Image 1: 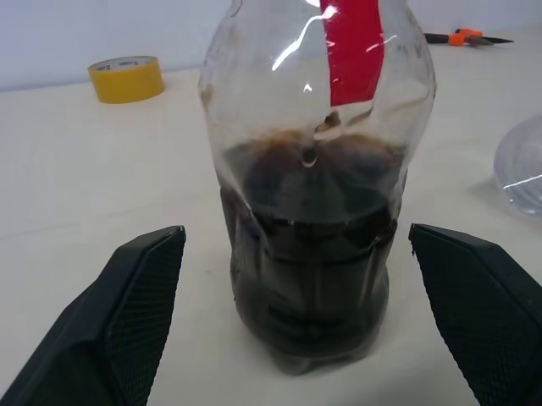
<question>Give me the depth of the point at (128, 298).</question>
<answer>~6.3 cm</answer>
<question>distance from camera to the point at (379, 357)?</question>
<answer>~12.2 cm</answer>
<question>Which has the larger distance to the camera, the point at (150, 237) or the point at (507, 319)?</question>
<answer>The point at (150, 237)</answer>
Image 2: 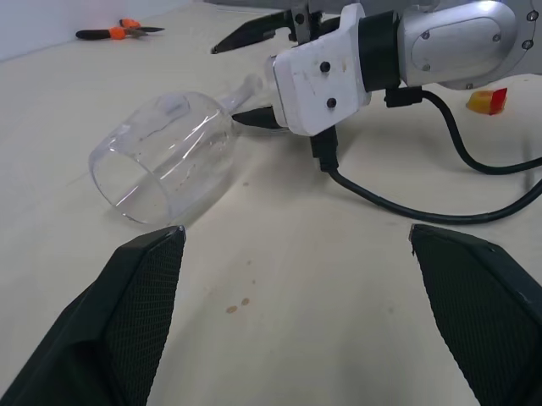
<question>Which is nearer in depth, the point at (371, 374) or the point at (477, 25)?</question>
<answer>The point at (371, 374)</answer>
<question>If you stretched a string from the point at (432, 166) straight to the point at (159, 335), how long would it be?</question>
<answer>~23.9 cm</answer>
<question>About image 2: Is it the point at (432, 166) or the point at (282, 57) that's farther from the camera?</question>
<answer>The point at (432, 166)</answer>
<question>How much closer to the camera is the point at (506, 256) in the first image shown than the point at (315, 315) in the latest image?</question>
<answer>9.5 cm</answer>
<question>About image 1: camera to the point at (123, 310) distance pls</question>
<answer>~6.2 cm</answer>
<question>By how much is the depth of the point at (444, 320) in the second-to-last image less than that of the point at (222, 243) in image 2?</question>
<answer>12.3 cm</answer>
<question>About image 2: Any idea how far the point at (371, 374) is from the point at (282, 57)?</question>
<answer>~16.3 cm</answer>
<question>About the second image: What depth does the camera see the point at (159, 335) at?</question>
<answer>~7.9 cm</answer>
